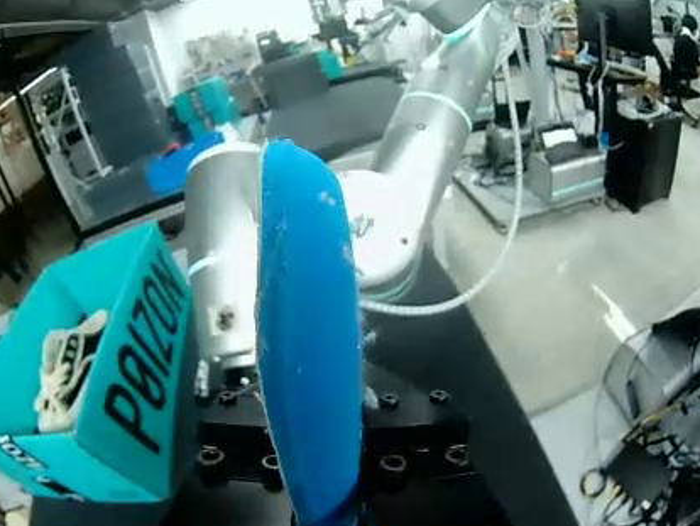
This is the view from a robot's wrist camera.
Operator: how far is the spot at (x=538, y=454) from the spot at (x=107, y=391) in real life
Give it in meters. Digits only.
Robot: 0.434
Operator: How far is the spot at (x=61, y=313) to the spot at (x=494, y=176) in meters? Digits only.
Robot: 2.229
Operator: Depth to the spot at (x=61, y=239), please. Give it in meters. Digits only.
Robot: 2.491
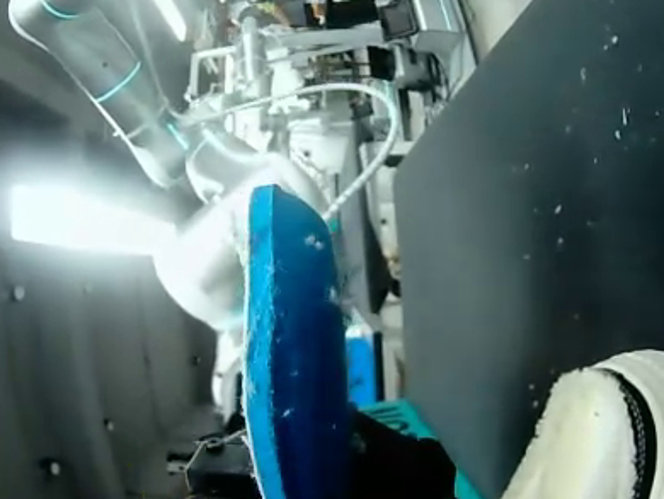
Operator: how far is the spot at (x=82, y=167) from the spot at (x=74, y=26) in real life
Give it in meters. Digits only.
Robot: 2.693
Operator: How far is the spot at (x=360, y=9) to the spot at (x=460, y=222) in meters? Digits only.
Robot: 2.313
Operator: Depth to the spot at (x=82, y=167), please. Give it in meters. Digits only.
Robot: 2.410
